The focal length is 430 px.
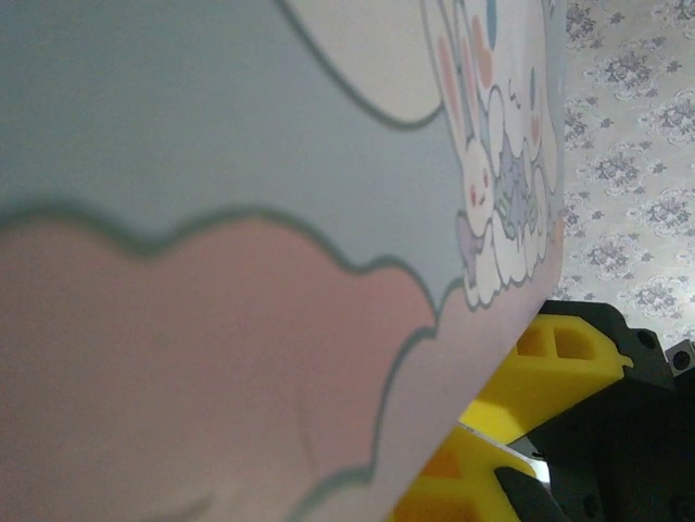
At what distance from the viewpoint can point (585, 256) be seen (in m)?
0.578

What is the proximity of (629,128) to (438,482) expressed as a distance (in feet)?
1.972

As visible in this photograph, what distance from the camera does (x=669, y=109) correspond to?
19.96 inches

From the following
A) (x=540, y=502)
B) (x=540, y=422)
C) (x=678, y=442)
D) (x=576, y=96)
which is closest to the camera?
(x=540, y=502)

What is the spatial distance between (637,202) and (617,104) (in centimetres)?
12.7

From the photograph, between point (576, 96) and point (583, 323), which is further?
point (576, 96)

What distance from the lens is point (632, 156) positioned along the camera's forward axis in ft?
1.739

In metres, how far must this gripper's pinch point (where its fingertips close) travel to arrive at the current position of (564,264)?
0.576

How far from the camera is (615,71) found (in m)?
0.507

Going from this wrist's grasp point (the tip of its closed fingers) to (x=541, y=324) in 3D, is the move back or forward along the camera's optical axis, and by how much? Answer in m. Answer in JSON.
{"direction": "forward", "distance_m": 0.031}

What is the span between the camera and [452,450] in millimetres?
68

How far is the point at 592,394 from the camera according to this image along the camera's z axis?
123 millimetres

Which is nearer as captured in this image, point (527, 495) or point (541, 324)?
point (527, 495)

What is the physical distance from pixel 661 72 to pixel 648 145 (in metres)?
0.083

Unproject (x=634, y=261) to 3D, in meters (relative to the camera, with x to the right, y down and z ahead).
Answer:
(0.379, 0.000, 0.567)

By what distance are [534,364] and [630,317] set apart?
584 mm

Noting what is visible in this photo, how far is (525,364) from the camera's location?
11.7cm

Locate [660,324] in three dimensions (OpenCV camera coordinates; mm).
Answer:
(427, 87, 585)

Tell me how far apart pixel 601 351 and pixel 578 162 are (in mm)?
503

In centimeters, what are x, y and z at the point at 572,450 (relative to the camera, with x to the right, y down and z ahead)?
(7.9, 6.7, 15.1)

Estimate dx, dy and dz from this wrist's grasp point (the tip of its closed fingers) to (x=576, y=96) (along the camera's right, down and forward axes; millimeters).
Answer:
(276, -240, 430)

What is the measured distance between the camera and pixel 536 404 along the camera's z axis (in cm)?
13.1

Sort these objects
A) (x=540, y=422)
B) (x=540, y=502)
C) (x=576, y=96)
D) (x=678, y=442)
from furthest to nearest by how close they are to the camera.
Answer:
(x=576, y=96) → (x=540, y=422) → (x=678, y=442) → (x=540, y=502)

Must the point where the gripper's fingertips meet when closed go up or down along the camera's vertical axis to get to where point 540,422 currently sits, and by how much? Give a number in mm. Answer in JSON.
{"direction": "down", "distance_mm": 18}

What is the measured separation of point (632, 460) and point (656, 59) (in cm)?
54.4

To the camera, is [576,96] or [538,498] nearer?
[538,498]

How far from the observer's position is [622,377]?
118mm
